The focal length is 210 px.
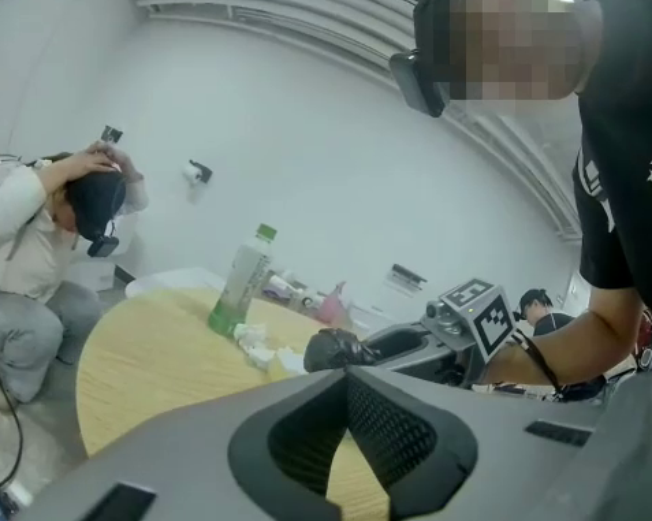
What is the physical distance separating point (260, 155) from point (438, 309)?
1.541 m

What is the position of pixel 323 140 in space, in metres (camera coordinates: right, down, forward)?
(-0.033, -0.891, 1.412)

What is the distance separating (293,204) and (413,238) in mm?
942

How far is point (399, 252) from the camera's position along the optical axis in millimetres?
1512

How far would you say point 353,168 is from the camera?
1.444m

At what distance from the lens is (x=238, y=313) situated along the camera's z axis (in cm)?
31.7

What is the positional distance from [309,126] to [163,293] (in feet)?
4.962

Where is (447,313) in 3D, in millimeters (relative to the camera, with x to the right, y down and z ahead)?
(143, 64, 216)

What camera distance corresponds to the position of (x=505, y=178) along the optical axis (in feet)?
5.205

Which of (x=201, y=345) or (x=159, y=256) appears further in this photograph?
(x=159, y=256)

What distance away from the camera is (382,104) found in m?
1.432

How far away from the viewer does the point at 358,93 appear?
1409 mm

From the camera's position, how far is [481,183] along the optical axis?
1.558 metres

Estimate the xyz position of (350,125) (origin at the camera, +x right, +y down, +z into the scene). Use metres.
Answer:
(0.172, -1.044, 1.421)

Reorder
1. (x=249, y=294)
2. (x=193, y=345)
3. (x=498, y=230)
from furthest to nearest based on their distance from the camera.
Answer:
(x=498, y=230)
(x=249, y=294)
(x=193, y=345)

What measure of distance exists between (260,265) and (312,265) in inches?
45.20

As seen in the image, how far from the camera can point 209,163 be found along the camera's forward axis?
1350mm

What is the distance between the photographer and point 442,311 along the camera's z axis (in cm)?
22.2

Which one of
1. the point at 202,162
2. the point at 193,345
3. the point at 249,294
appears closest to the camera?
the point at 193,345

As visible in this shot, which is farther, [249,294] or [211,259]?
[211,259]

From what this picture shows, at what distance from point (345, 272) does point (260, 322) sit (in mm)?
1090

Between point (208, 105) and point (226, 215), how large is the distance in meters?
0.926

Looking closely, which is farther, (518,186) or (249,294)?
(518,186)
